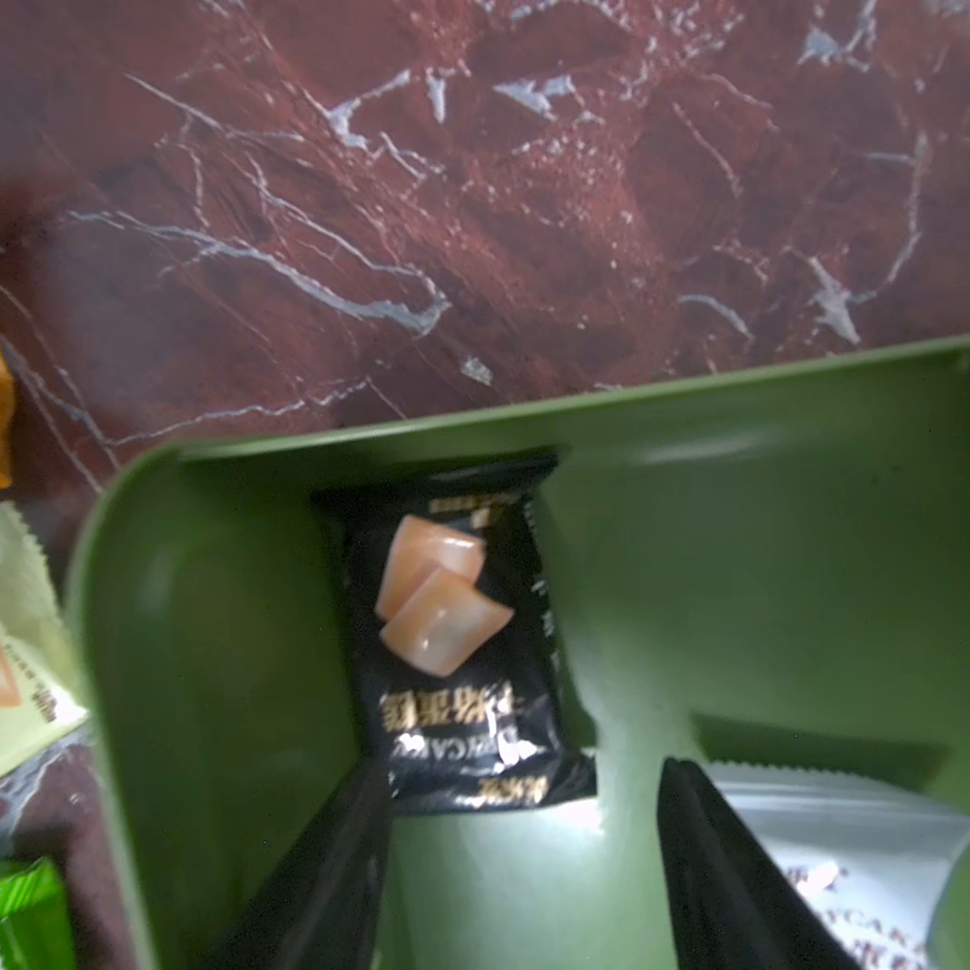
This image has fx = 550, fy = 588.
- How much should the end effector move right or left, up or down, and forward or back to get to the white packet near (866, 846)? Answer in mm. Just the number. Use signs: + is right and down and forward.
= 68, 22, 4
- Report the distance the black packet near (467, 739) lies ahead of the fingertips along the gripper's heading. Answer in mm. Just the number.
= 17
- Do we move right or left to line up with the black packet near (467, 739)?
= left
